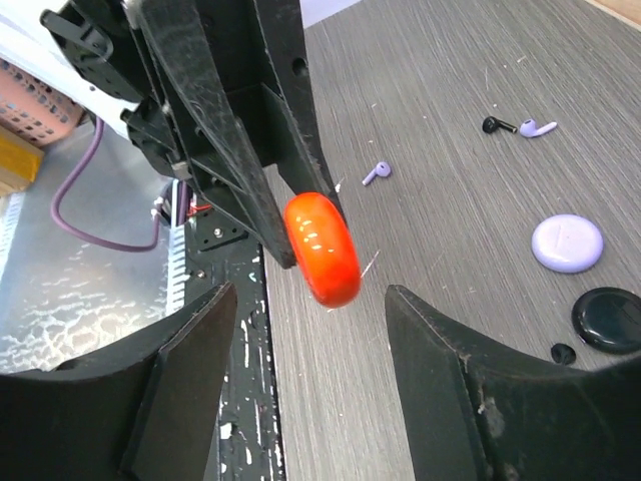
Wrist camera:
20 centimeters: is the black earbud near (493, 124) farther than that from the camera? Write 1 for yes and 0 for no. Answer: 1
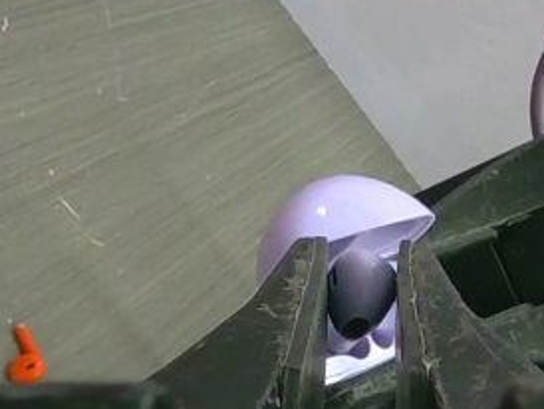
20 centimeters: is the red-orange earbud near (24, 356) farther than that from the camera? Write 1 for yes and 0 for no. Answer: 1
